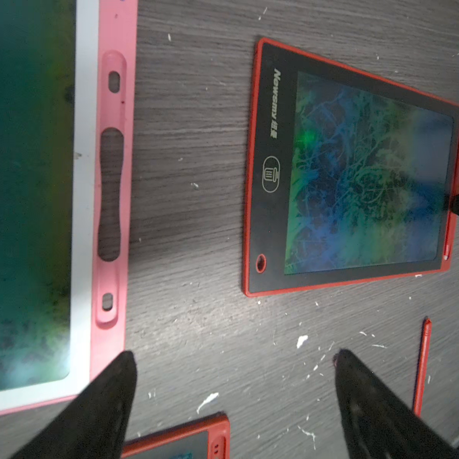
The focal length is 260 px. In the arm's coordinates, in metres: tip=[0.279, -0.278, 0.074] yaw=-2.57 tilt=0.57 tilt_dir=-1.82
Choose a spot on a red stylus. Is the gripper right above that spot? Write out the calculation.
Red stylus: pixel (426, 324)
Going straight down, the gripper lands at: (185, 308)
Error right in the image ≈ 0.237 m
Error up in the image ≈ -0.055 m
Image right, in the arm's axes = (cos(yaw), sin(yaw)) = (cos(-2.57), sin(-2.57)) = (-0.841, -0.541)
Image up, in the arm's axes = (-sin(yaw), cos(yaw)) = (0.541, -0.841)
Move = error right × image right + error up × image up = 0.237 × (-0.841, -0.541) + (-0.055) × (0.541, -0.841) = (-0.229, -0.082) m
Target = tip + move = (0.279, -0.278) + (-0.229, -0.082) = (0.050, -0.360) m
Distance to move = √((-0.229)² + (-0.082)²) = 0.243 m
Lined up (within 0.02 m)? 0.243 ≥ 0.02, so no
